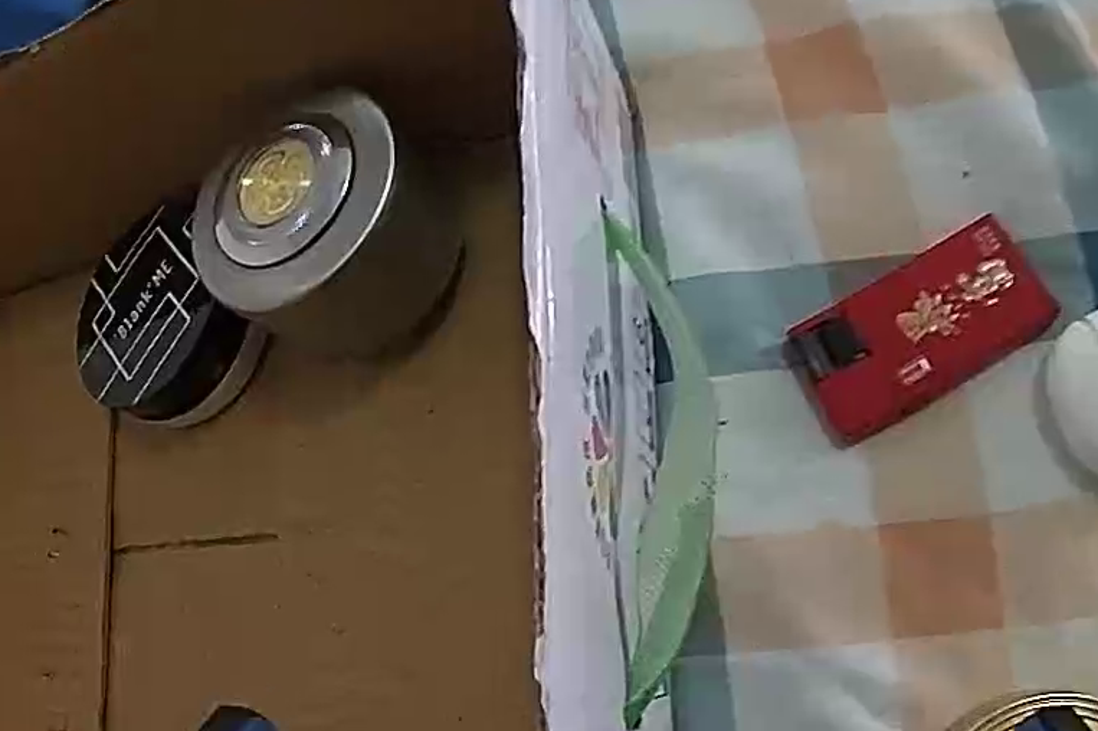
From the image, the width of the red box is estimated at 34 mm.
